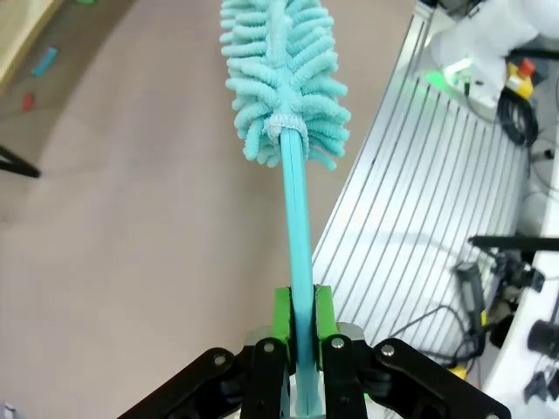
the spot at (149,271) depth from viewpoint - 37.5 centimetres.
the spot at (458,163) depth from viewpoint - 61.9 centimetres.
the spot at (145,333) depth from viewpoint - 37.1 centimetres.
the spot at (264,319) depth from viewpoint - 40.0 centimetres.
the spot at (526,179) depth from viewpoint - 65.8 centimetres.
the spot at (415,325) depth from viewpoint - 58.9 centimetres.
